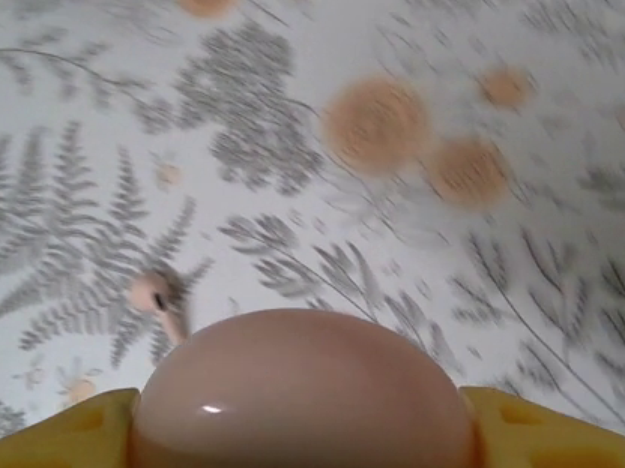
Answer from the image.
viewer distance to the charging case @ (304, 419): 0.069 metres.
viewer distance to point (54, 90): 0.275 metres.
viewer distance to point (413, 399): 0.074 metres.
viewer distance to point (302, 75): 0.252 metres.
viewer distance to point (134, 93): 0.266 metres.
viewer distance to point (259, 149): 0.251 metres.
